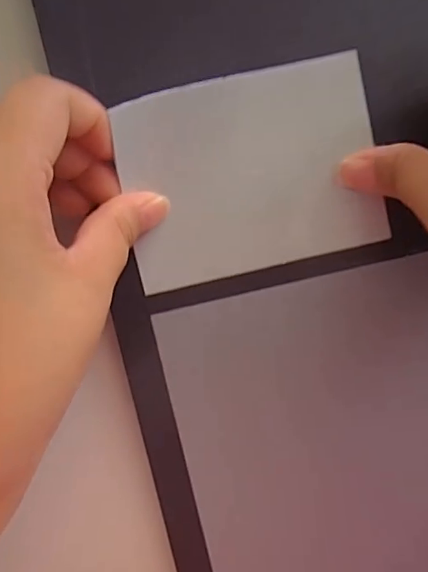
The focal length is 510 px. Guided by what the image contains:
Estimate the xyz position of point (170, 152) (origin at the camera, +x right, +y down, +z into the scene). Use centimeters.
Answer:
(-1.9, -5.6, 21.6)

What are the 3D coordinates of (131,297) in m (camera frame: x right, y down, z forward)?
(-0.035, 0.005, 0.220)

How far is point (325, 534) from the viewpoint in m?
0.243

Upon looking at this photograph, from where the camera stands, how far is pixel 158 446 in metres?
0.229

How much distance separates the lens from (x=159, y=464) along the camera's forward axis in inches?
9.07

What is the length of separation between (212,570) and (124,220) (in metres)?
0.164

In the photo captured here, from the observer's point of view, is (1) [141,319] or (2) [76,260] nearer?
(2) [76,260]

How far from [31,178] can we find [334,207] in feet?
0.425

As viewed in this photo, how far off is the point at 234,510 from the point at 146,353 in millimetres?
85

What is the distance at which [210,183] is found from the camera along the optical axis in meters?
0.224

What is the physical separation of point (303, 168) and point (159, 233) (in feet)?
0.226

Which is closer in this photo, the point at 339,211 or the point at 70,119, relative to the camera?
the point at 70,119

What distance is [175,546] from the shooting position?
0.236 meters

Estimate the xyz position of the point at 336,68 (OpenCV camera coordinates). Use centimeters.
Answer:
(5.1, -9.1, 21.1)

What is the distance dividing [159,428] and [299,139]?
141mm

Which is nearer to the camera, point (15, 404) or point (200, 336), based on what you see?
point (15, 404)

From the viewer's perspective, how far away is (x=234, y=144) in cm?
22.1

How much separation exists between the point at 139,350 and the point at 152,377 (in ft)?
0.044

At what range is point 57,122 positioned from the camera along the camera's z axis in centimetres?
15.8

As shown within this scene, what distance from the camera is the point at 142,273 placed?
8.65 inches

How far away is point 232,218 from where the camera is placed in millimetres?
227
